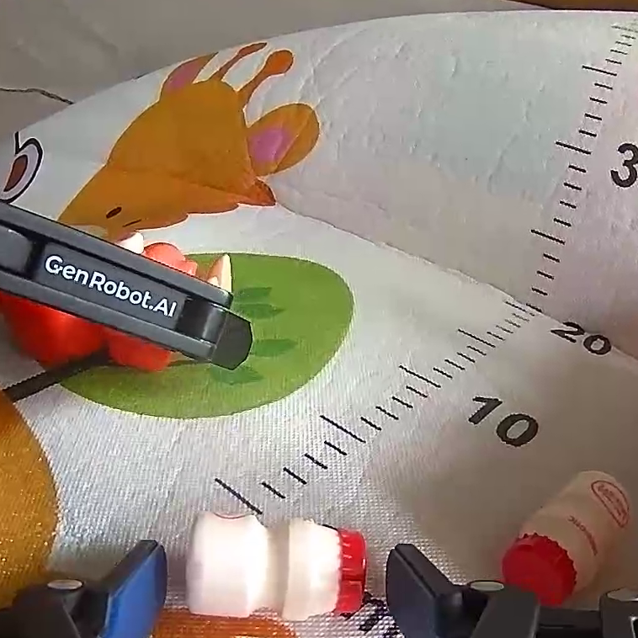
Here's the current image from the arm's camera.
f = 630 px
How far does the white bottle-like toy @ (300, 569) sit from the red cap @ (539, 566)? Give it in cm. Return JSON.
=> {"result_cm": 7.0}
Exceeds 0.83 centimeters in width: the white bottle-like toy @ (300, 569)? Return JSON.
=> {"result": true}
